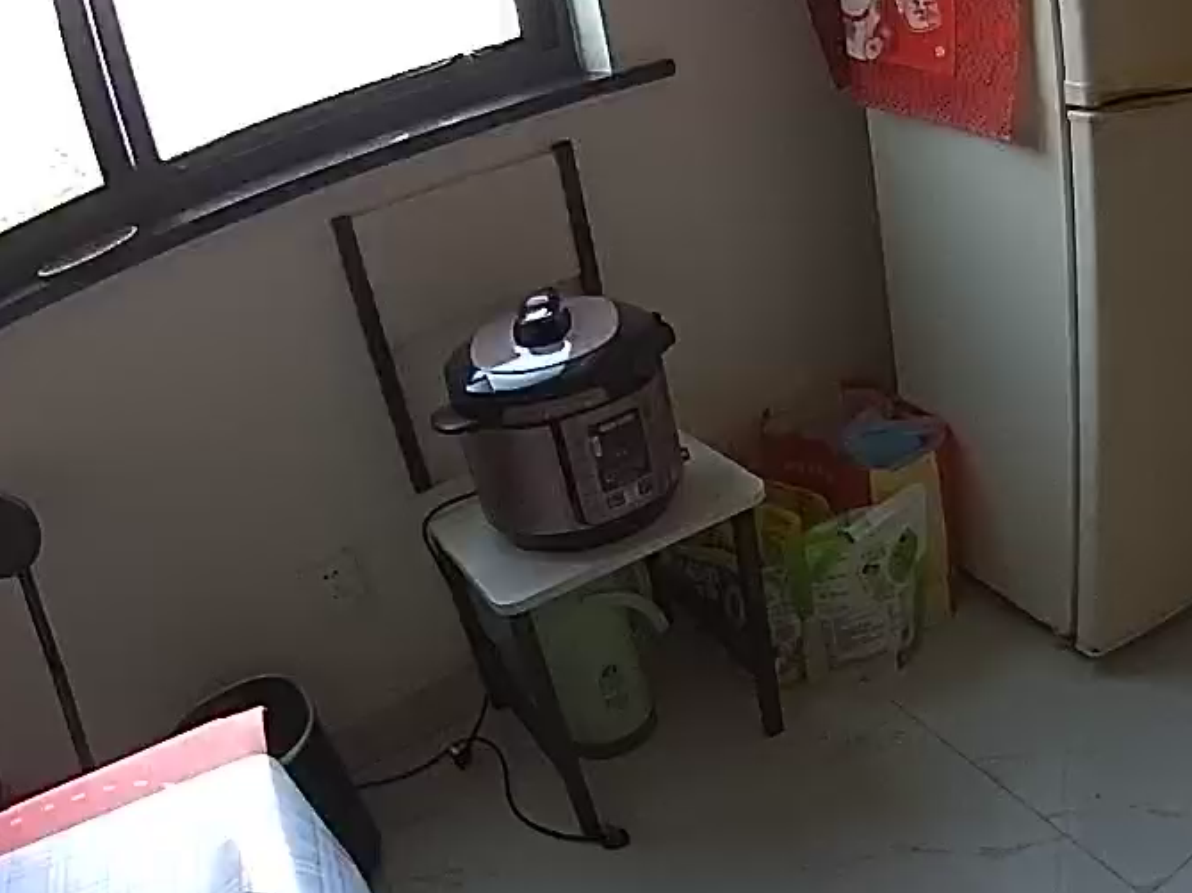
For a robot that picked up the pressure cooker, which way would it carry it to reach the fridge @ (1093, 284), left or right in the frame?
Right
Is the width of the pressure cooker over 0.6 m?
No
